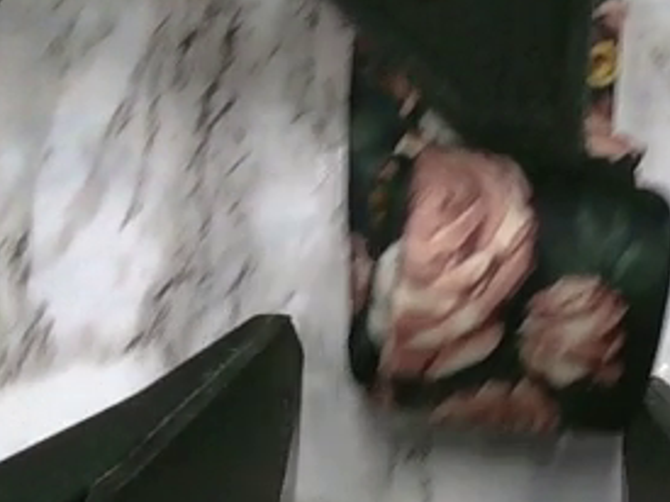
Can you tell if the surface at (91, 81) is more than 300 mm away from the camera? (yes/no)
No.
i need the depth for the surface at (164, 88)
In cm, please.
I'd say 17 cm.
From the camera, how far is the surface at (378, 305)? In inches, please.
Roughly 5 in from the viewpoint.
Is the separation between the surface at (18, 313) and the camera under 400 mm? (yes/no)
Yes.
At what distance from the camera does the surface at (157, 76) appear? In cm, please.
The depth is 17 cm.
